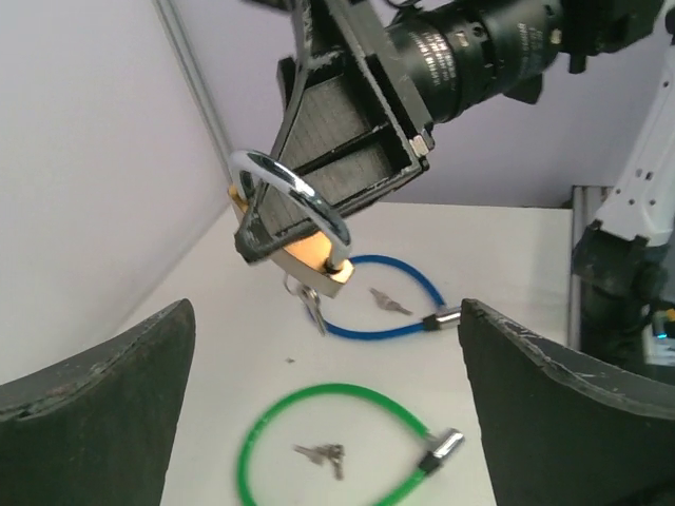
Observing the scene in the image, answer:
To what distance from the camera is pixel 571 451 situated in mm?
80

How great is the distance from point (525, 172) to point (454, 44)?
669 millimetres

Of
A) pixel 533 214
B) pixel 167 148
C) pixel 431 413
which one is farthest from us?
pixel 167 148

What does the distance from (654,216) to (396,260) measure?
1.244 feet

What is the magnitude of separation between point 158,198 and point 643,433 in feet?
3.069

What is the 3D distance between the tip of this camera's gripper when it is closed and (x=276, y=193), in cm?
6.3

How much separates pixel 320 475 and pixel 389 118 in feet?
1.473

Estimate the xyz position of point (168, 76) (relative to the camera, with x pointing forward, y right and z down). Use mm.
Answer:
(894, -337, -351)

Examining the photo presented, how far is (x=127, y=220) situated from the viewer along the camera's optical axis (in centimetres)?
83.2

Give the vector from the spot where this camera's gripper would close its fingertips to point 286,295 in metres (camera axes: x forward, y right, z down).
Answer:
(0.612, -0.083, 0.053)

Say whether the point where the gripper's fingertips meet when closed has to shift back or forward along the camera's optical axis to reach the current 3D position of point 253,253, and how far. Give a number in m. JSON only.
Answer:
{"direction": "forward", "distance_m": 0.040}

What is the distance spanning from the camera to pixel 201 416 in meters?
0.610

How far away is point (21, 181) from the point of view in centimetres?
65.9

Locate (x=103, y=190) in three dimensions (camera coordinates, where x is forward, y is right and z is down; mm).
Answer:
(782, -407, -109)

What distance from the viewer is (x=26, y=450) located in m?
0.066

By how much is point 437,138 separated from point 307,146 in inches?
27.53

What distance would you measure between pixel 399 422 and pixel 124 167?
64.9 centimetres

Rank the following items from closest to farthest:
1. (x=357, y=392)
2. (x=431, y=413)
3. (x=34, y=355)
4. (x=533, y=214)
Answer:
1. (x=431, y=413)
2. (x=357, y=392)
3. (x=34, y=355)
4. (x=533, y=214)

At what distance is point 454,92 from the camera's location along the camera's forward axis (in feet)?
0.755

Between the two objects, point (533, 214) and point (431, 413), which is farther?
point (533, 214)

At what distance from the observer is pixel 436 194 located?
92.5 cm

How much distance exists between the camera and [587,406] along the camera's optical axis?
75mm

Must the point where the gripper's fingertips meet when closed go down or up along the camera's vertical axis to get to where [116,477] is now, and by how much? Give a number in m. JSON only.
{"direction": "down", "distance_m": 0.028}

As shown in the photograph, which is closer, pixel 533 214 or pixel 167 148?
pixel 533 214

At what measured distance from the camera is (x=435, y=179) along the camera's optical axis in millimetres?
904

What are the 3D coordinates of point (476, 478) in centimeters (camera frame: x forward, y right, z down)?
(47.4, 14.6, 23.7)
